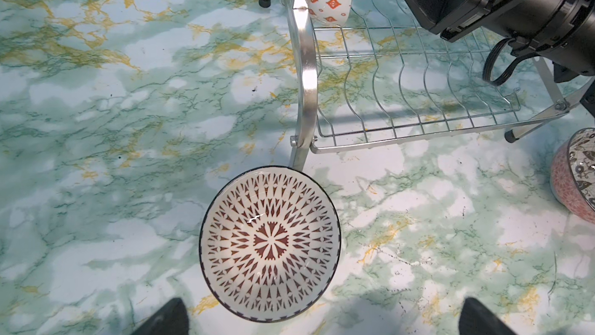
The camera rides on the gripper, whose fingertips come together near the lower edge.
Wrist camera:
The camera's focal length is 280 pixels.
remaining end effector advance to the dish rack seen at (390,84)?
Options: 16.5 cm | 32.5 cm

32.5 cm

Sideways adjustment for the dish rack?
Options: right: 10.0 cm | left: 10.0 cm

right: 10.0 cm

